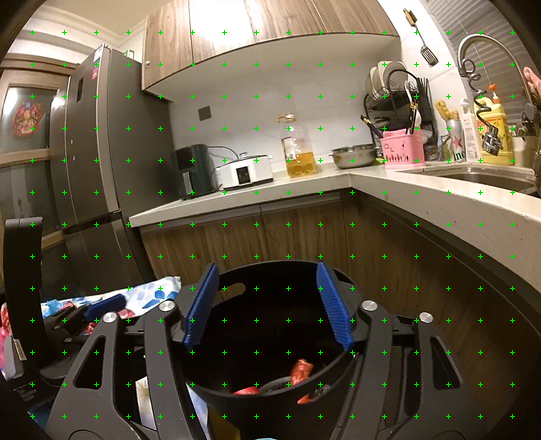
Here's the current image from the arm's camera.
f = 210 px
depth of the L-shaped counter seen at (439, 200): 0.18 m
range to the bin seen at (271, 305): 0.32 m
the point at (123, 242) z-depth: 0.77 m
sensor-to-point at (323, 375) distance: 0.11 m
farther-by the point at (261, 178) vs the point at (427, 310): 0.75 m
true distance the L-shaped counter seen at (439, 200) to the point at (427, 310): 0.21 m
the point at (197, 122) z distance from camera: 1.26 m
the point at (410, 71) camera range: 0.72 m
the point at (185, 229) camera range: 0.82 m
